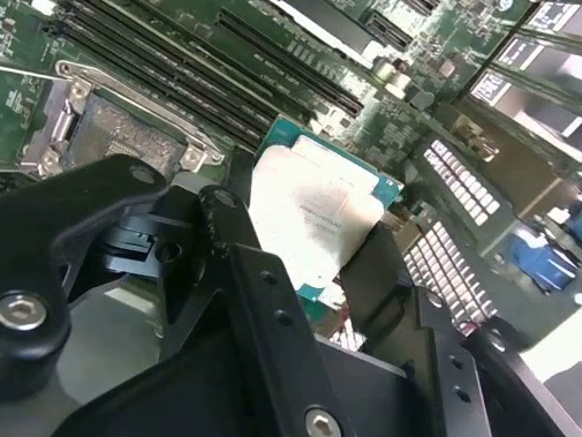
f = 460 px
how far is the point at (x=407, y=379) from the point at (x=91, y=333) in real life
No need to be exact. 24 cm
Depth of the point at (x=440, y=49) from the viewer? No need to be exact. 25 cm
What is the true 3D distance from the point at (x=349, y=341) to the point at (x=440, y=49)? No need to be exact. 17 cm
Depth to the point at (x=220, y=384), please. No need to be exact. 7 cm
